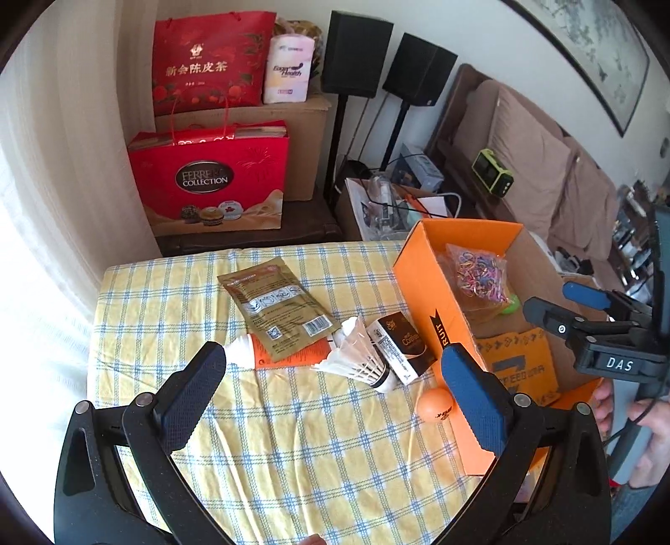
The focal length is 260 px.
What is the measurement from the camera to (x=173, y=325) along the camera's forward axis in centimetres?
23.9

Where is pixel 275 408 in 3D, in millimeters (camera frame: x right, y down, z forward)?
(-54, 131, 216)

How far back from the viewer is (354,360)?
0.219 meters

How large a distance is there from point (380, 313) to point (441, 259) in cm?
9.6

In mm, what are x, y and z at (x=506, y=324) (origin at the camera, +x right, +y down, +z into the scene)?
(263, 81, 323)

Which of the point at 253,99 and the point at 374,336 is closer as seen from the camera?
the point at 374,336

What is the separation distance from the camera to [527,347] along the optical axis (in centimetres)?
29.0

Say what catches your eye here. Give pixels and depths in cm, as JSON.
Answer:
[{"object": "small coffee box", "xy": [400, 348], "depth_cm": 23.5}, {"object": "checked tablecloth", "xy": [260, 452], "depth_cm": 18.5}, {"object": "orange ball", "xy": [435, 404], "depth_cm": 21.2}, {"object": "brown carton", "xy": [301, 138], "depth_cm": 50.9}, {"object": "orange-and-white tube", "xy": [246, 350], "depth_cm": 21.6}, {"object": "orange cardboard box", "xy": [423, 294], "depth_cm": 27.6}]

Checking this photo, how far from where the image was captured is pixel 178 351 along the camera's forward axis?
224 mm

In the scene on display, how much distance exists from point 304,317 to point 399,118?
78.2 cm

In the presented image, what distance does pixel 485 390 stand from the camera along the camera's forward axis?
0.069 metres

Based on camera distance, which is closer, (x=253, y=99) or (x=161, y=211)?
(x=253, y=99)

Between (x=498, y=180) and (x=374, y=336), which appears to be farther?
(x=498, y=180)

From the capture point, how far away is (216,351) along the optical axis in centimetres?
9.4

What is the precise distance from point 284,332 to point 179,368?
118mm

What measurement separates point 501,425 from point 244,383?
226 mm

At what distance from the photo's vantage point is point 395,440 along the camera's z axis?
214mm

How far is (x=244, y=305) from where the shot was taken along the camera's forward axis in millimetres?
250
